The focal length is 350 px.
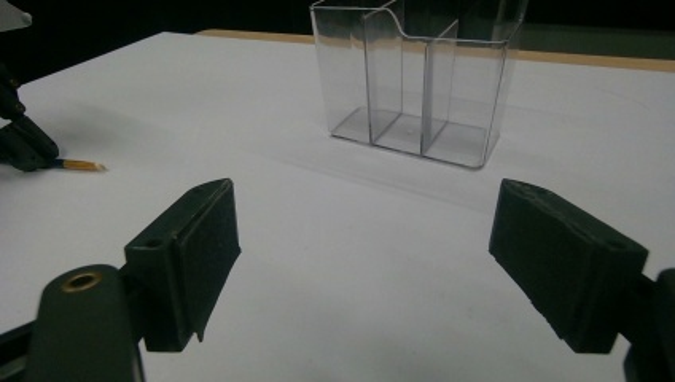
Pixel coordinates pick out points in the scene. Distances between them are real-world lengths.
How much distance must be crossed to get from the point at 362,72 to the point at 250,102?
6.59 inches

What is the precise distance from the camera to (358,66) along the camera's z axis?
0.236m

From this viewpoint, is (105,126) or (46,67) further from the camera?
(46,67)

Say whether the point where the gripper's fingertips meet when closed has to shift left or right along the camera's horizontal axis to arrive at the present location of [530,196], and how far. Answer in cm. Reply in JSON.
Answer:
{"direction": "right", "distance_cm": 4.0}

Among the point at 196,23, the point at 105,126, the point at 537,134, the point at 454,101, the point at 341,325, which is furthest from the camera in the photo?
the point at 196,23

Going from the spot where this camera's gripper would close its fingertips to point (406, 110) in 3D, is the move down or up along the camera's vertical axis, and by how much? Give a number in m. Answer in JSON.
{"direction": "up", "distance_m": 0.061}

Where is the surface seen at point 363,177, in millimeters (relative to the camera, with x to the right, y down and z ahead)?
(19, -9, 247)

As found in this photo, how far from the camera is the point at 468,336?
15.1 cm

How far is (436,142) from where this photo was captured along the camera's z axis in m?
0.238

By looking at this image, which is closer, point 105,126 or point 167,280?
point 167,280

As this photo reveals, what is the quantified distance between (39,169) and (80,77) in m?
0.254

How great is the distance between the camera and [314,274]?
186 millimetres

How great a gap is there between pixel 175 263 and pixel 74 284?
0.66 inches

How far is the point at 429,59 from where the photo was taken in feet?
0.672

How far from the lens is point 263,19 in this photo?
1430 millimetres

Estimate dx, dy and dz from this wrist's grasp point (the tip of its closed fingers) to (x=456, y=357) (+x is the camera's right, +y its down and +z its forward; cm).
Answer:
(4.2, 6.4, 3.3)

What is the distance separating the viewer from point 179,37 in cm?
60.1

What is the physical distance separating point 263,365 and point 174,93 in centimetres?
35.8

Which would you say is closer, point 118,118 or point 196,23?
point 118,118

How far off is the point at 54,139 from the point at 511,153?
41.9cm

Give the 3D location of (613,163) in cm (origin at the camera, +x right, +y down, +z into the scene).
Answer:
(18.5, -1.8, 23.0)

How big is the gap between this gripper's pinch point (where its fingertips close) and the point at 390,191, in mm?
123

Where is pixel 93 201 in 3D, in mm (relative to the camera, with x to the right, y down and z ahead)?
(-184, 8, 259)

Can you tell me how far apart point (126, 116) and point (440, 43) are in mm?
334

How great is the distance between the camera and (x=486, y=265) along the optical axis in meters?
0.179

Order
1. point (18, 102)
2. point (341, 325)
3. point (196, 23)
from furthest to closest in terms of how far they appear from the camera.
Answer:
point (196, 23) > point (18, 102) > point (341, 325)

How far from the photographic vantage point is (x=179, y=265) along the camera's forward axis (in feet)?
0.224
